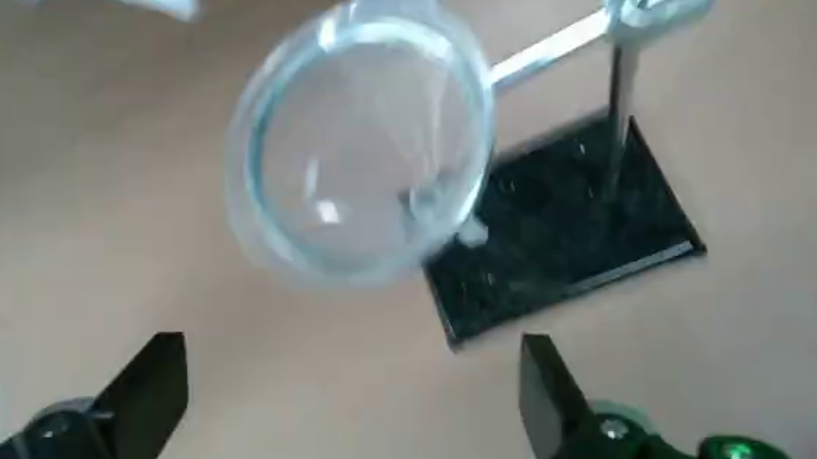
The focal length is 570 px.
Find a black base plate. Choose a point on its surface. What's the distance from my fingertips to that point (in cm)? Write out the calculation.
Where the fingertips would meet: pixel (358, 342), depth ≈ 15.6 cm
Black base plate: pixel (563, 241), depth ≈ 44.5 cm
Forward = object depth - fingertip depth = 44.5 - 15.6 = 28.9 cm
Right of the fingertips ≈ 14.6 cm
Down from the fingertips ≈ 1.5 cm
Straight-line distance = sqrt(forward^2 + right^2 + down^2) = sqrt(28.9^2 + 14.6^2 + 1.5^2) = 32.4 cm
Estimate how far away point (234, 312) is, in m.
0.536
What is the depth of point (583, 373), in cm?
42.9
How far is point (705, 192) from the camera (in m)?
0.430
